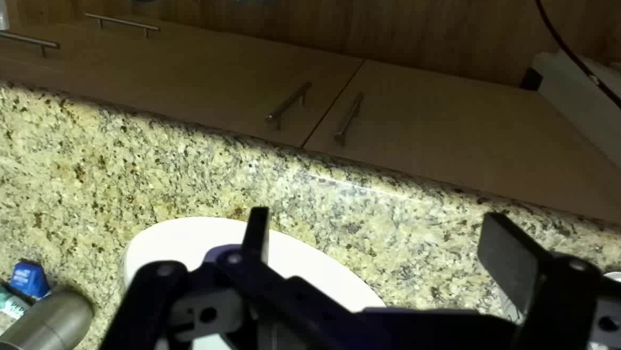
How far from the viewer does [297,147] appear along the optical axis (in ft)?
1.44

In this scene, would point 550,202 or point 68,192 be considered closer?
point 550,202

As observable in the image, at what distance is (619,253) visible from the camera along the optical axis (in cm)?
36.3

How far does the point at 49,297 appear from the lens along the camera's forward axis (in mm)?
574

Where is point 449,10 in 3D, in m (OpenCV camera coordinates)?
(0.336, -0.396, 0.945)

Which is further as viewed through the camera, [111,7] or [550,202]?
[111,7]

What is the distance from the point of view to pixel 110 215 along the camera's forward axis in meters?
0.51

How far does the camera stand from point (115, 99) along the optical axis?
18.35 inches

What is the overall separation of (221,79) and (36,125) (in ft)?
0.92

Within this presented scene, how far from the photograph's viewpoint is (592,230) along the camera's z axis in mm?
364

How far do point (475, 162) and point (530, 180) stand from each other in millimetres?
59

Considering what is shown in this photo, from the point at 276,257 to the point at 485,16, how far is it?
80.3 cm

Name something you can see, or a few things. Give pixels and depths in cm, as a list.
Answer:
- speckled granite counter (100,186): 49.0 cm
- white oval sink (190,236): 50.7 cm
- silver cylindrical metal cup (53,325): 53.6 cm

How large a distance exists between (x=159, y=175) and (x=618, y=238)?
475 mm

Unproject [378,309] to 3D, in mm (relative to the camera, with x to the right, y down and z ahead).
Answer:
(18, 35, 100)

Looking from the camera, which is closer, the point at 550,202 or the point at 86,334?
the point at 550,202

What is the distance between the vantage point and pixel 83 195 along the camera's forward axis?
0.50 metres

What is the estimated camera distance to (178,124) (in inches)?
16.98
